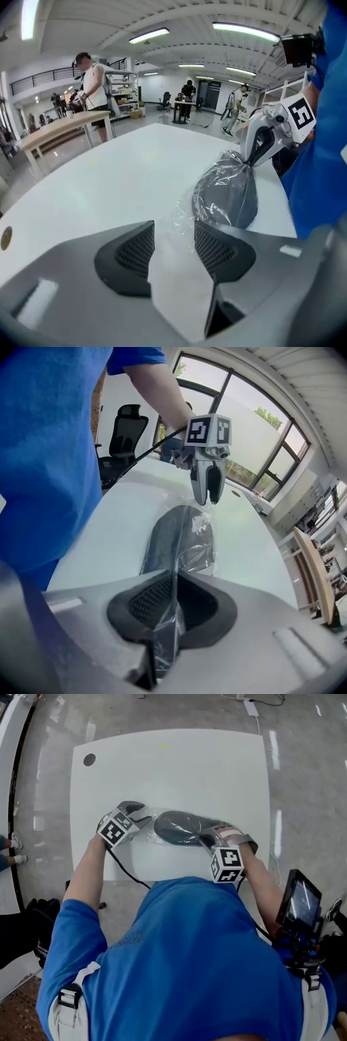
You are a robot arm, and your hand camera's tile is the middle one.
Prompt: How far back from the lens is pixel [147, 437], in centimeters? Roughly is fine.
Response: 168 centimeters

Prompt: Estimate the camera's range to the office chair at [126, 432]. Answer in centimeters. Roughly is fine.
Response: 87 centimeters

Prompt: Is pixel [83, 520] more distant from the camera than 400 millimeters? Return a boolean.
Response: False

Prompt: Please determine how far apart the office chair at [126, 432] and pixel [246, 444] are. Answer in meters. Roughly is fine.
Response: 2.27 meters

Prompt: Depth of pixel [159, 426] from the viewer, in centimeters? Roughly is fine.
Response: 162 centimeters

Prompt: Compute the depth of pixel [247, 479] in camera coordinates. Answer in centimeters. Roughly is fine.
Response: 212 centimeters

